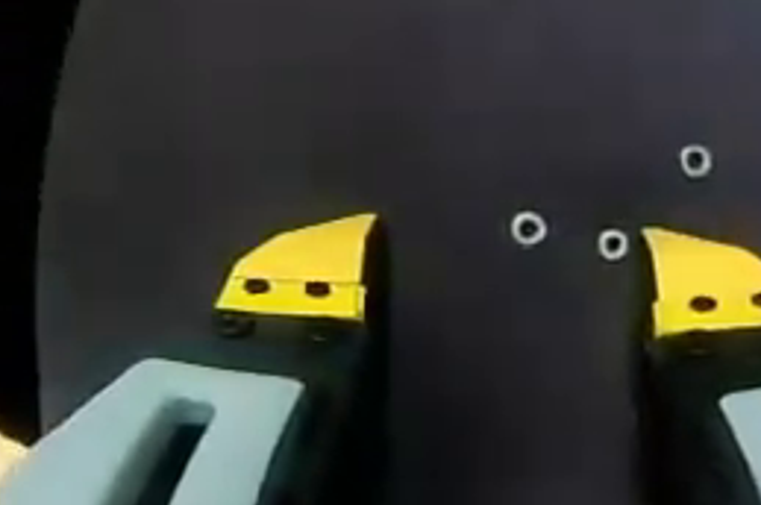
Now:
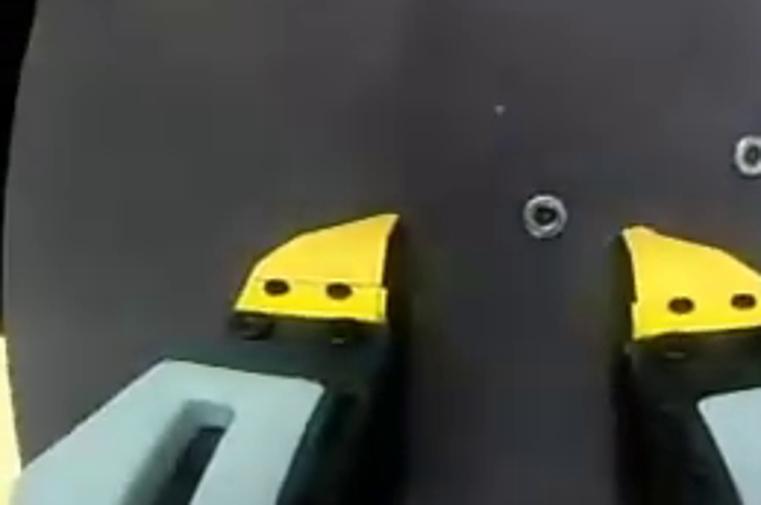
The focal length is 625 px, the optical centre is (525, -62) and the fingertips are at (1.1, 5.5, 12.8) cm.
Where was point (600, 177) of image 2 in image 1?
[569, 191]
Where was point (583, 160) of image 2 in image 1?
[548, 178]
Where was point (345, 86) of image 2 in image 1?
[337, 133]
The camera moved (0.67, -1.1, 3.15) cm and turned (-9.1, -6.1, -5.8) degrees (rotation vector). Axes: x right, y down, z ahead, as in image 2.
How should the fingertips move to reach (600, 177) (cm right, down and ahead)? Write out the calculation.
Match in image 1: (569, 191)
Lens distortion: noticeable, but triangulation still works here
Corrected for the turn = (569, 191) rotated by (9.1, 6.1, 5.8) degrees = (613, 90)
Shift in y = 90 - 177 = -87 px
Pixels from centre = 90 - (-62) = 152 px
Depth = (focal length * move down - pixels from centre * move ahead) / shift = (625 * (-1.1) - 152 * 3.15) / (-87) = (-687.5 - 478.8) / (-87) = -1166.3 / (-87) = 13.4 cm
Right of the camera ≈ 1.7 cm
Down from the camera ≈ 5.4 cm
Offset = (right, down, depth) - fingertips = (1.7, 5.4, 13.4) - (1.1, 5.5, 12.8) = (0.6, -0.1, 0.6) cm
Would the fingertips close on that exact spot? maybe
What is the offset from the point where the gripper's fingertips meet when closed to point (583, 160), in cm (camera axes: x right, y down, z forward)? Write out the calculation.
Match in image 1: (548, 178)
Lens distortion: small
Corrected for the turn = (548, 178) rotated by (9.1, 6.1, 5.8) degrees = (594, 76)
Shift in y = 76 - 160 = -84 px
Pixels from centre = 76 - (-62) = 138 px
Depth = (focal length * move down - pixels from centre * move ahead) / shift = (625 * (-1.1) - 138 * 3.15) / (-84) = (-687.5 - 434.7) / (-84) = -1122.2 / (-84) = 13.4 cm
Right of the camera ≈ 1.3 cm
Down from the camera ≈ 5.0 cm
Offset = (right, down, depth) - fingertips = (1.3, 5.0, 13.4) - (1.1, 5.5, 12.8) = (0.2, -0.5, 0.6) cm
Would the fingertips close on that exact spot? maybe
